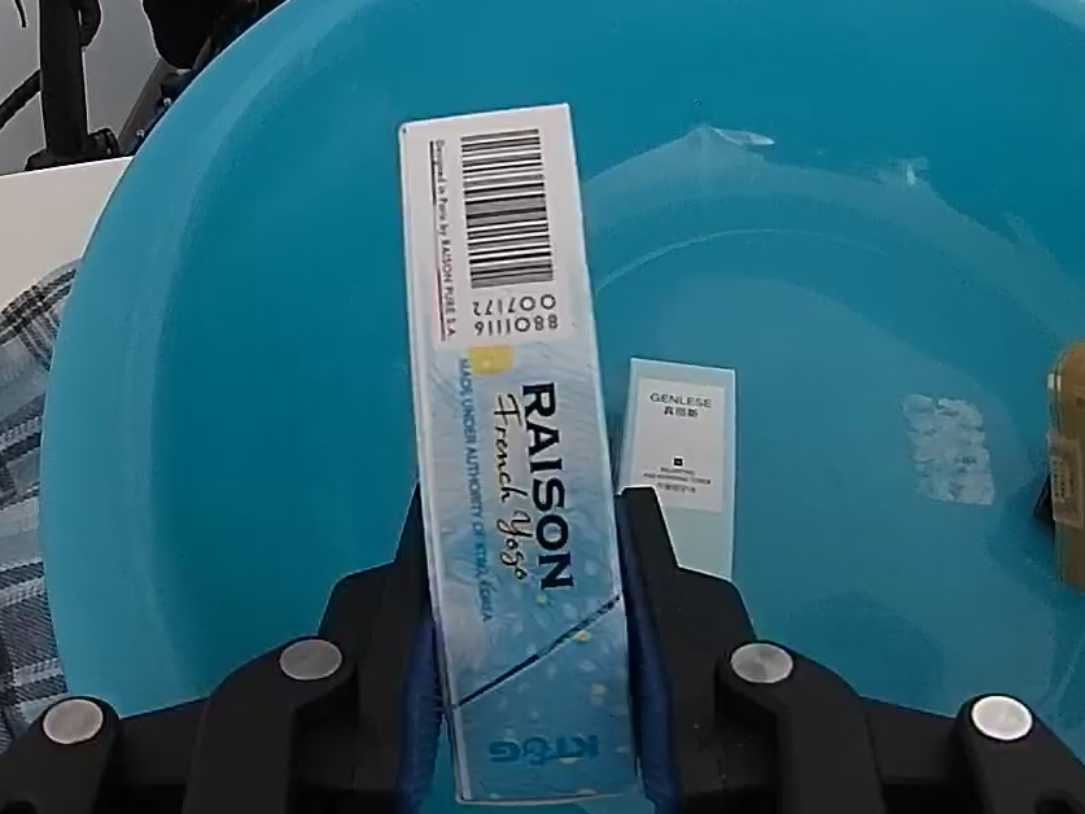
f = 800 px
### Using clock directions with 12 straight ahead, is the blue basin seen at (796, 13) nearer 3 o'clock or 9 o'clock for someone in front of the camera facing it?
9 o'clock

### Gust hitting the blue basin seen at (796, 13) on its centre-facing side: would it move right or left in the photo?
right

